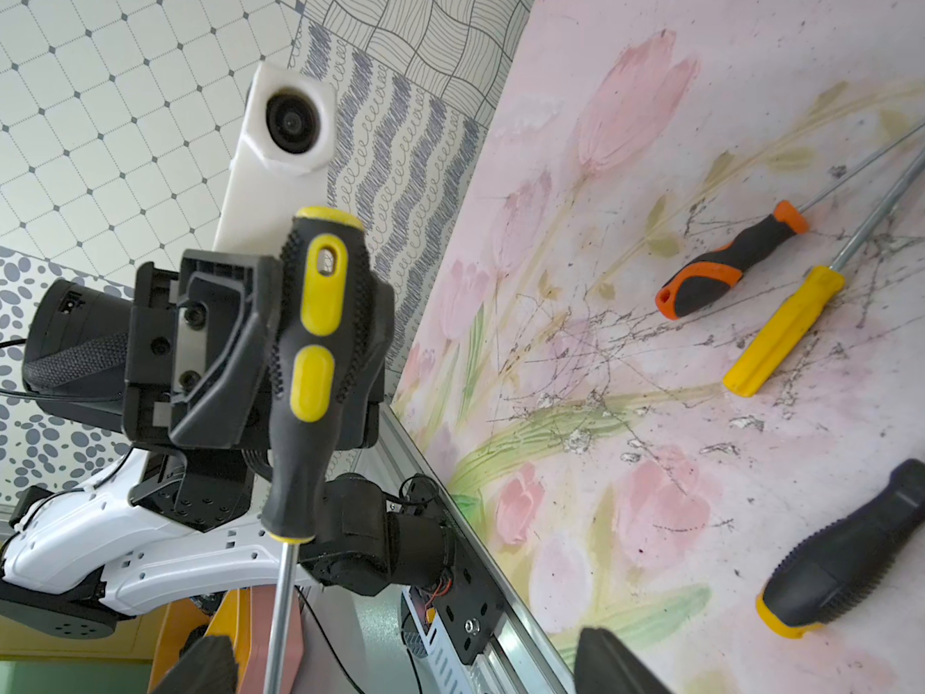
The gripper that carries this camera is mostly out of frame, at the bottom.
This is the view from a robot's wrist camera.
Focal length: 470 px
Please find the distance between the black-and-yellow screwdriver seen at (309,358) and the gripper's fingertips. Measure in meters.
My estimate: 0.067 meters.
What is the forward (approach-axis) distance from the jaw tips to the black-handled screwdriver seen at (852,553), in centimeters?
The black-handled screwdriver seen at (852,553) is 8.2 centimeters ahead.
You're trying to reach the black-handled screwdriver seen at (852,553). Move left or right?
Right, as far as I can tell.
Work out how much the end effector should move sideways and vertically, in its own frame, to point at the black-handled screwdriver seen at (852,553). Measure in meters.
To line the gripper up with the black-handled screwdriver seen at (852,553) in its own frame, it should move 0.184 meters to the right and 0.053 meters down.
